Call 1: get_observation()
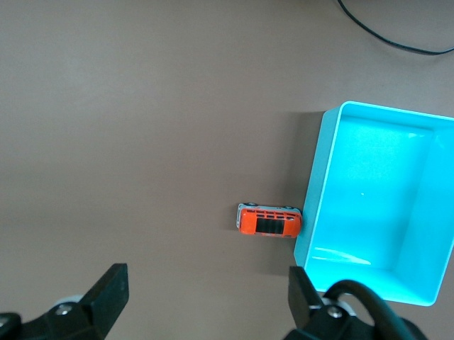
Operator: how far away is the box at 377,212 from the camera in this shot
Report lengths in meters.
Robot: Roughly 0.552 m
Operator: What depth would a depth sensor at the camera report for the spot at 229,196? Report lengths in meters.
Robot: Roughly 0.544 m
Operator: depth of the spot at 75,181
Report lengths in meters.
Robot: Roughly 0.536 m
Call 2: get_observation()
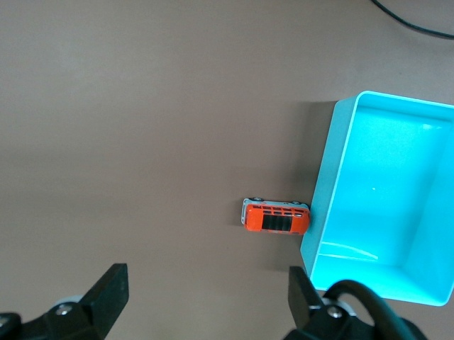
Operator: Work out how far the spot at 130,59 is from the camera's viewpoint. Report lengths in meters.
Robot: Roughly 0.463 m
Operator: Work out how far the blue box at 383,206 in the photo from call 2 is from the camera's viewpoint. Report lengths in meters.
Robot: Roughly 0.526 m
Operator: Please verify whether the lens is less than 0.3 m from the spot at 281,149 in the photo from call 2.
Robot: No
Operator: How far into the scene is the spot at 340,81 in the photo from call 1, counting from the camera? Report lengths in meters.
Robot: Roughly 0.508 m
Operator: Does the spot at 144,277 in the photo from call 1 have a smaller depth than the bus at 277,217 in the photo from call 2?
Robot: No
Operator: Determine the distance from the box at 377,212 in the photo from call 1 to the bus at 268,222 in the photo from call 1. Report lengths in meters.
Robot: Roughly 0.234 m
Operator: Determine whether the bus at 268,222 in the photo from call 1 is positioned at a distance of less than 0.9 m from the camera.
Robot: Yes
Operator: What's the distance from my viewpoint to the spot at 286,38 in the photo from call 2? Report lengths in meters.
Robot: Roughly 0.458 m
